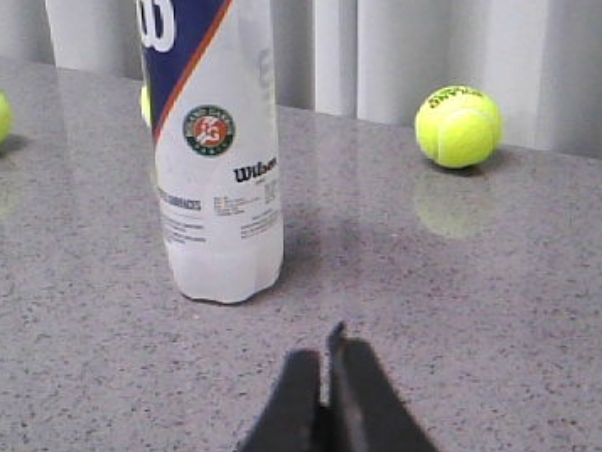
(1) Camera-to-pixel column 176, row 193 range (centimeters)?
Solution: 47.2 cm
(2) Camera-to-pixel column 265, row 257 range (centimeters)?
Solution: 50.3 cm
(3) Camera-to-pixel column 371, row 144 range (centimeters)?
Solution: 73.8 cm
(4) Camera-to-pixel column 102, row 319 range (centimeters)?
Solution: 50.1 cm
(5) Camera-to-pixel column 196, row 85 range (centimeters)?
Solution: 43.5 cm
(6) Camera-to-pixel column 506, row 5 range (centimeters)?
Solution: 68.6 cm
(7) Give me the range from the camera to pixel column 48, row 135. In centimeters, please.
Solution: 77.5 cm
